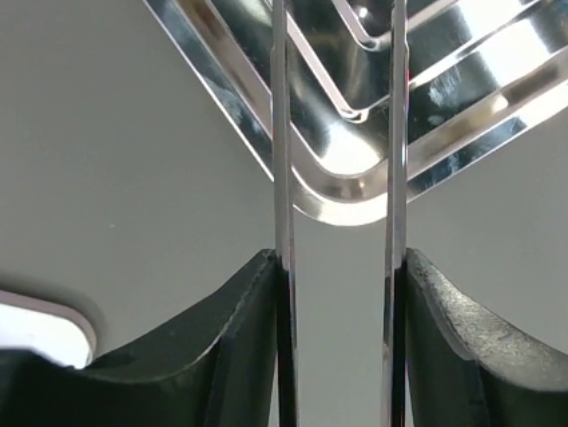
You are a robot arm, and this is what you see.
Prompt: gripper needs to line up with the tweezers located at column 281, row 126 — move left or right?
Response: left

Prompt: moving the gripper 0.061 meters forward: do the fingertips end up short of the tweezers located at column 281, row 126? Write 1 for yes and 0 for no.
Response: 1

